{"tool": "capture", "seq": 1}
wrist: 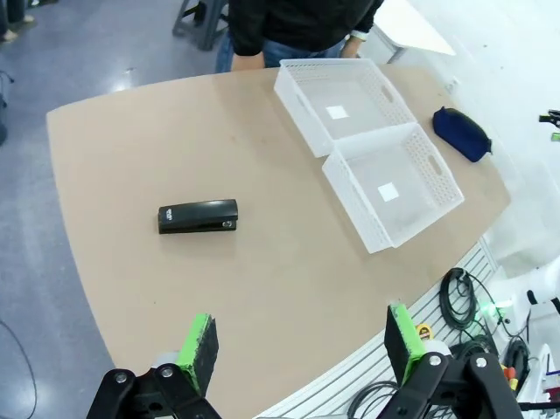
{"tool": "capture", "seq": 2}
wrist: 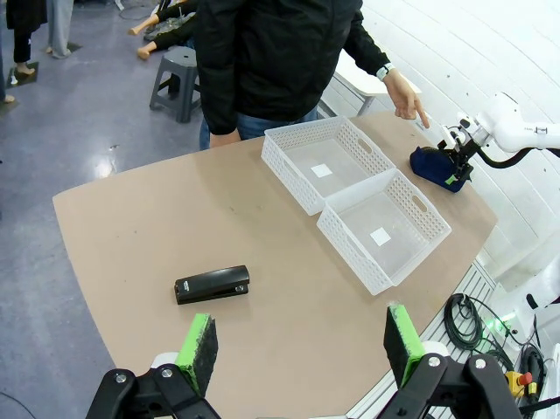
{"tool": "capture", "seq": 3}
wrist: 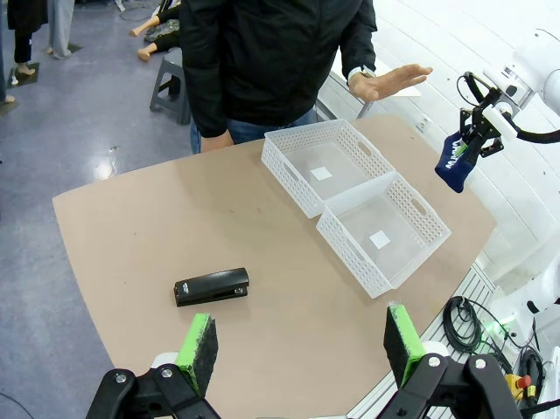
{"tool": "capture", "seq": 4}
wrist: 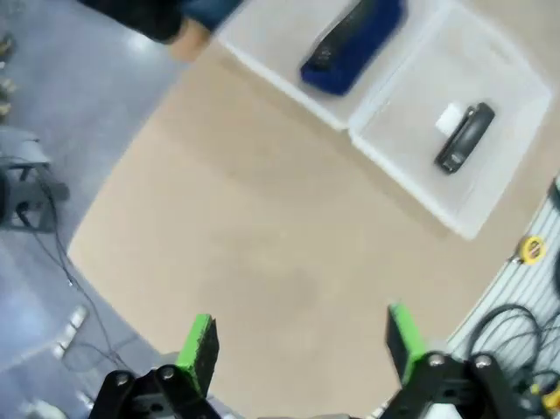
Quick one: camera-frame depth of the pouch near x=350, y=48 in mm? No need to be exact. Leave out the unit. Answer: 355
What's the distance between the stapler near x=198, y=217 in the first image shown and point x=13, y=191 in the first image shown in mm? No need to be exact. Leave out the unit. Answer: 1284
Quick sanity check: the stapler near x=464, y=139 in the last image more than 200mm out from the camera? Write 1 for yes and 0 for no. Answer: 1
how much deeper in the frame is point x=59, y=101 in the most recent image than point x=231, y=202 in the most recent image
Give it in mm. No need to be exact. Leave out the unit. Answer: 973
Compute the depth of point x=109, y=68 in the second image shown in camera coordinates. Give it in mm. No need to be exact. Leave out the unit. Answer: 2125
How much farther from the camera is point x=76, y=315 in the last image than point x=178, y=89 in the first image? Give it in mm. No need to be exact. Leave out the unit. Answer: 981
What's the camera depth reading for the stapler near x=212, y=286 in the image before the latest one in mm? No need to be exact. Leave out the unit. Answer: 464
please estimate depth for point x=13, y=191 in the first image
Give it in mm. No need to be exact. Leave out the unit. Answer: 1052
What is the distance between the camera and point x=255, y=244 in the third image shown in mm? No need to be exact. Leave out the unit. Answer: 589
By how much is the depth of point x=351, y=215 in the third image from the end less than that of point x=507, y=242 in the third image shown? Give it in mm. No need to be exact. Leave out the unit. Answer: 1054
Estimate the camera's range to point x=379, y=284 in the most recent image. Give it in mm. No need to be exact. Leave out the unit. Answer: 448
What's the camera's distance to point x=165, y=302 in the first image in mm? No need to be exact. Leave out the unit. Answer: 413
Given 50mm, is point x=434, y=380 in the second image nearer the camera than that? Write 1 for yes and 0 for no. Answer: 0
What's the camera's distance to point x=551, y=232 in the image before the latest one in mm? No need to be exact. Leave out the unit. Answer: 1478
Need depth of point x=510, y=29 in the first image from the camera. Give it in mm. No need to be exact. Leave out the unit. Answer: 1195
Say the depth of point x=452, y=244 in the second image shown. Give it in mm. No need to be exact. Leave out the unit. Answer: 807
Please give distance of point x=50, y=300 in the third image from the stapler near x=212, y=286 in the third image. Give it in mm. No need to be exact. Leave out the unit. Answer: 1114
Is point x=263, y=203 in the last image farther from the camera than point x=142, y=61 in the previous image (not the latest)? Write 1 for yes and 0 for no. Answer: 0
